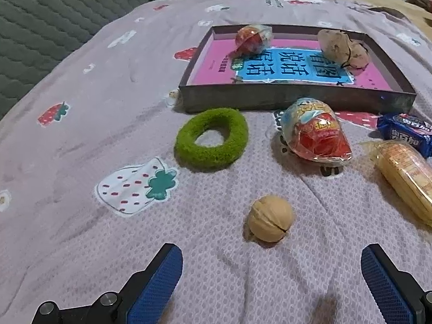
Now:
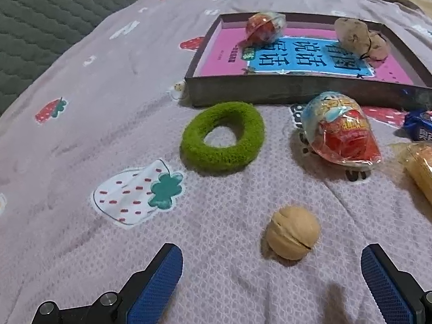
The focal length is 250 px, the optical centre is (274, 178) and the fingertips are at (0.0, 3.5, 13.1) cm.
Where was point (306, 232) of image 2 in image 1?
[281, 216]
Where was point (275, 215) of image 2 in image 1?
[255, 204]
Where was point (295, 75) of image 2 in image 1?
[279, 84]
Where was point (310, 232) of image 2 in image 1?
[284, 217]
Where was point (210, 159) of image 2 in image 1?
[200, 157]
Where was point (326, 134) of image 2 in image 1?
[300, 135]
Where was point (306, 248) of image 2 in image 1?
[281, 231]
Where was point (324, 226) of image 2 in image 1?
[299, 214]
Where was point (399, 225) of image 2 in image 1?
[367, 213]
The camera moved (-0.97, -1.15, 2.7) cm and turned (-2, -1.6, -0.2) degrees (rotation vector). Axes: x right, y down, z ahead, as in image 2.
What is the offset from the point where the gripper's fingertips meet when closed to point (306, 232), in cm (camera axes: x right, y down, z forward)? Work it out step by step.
Same point in image 1: (281, 216)
Lens distortion: small
Corrected for the turn = (281, 216) rotated by (2, 1.6, 0.2) degrees = (288, 207)
Disparity in y = 207 − 232 = -25 px
Pixels from centre = 207 − 178 = 29 px
Depth = (focal length × move down − pixels from centre × move ahead) ÷ disparity = (250 × (-1.15) − 29 × 2.7) ÷ (-25) = (-287.5 − 78.3) ÷ (-25) = -365.8 ÷ (-25) = 14.6 cm
Right of the camera = (x − centre x) × depth ÷ focal length = (306 − 274) × 14.6 ÷ 250 = 1.9 cm
Down from the camera = (y − centre y) × depth ÷ focal length = (232 − 178) × 14.6 ÷ 250 = 3.2 cm
From the fingertips = (right, down, depth) − fingertips = (1.9, 3.2, 14.6) − (0.0, 3.5, 13.1) = (1.9, -0.3, 1.5) cm
Between the fingers? no
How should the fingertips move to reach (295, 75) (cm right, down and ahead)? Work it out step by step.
Same point in image 1: (279, 84)
Lens distortion: small
Corrected for the turn = (279, 84) rotated by (2, 1.6, 0.2) degrees = (286, 74)
Disparity in x = 286 − 295 = -9 px, too small to triangulate
Depth ≈ 24.0 cm
Right of the camera ≈ 2.2 cm
Down from the camera ≈ -10.5 cm
From the fingertips = (right, down, depth) − fingertips = (2.2, -10.5, 24.0) − (0.0, 3.5, 13.1) = (2.2, -14.0, 10.9) cm
Between the fingers? no
